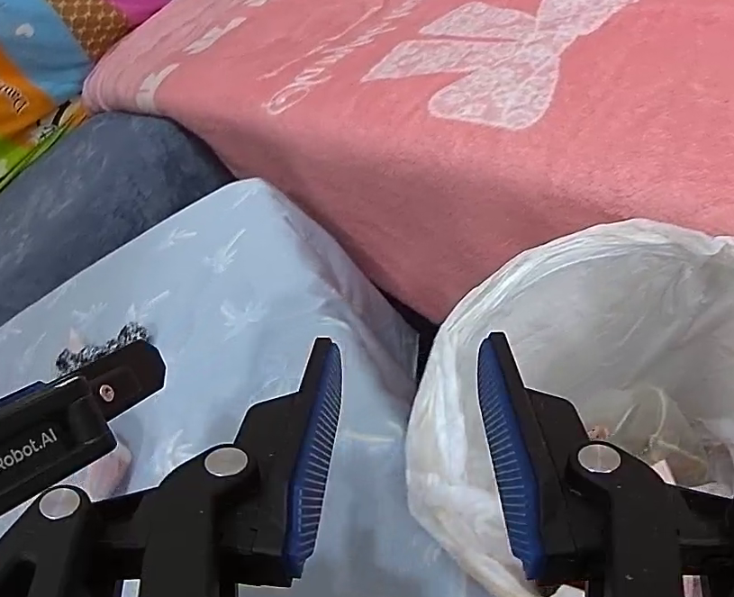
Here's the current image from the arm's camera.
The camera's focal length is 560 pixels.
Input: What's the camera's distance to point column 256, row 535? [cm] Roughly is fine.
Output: 8
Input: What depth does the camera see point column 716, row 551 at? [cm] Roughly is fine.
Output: 7
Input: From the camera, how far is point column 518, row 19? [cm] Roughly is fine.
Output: 51
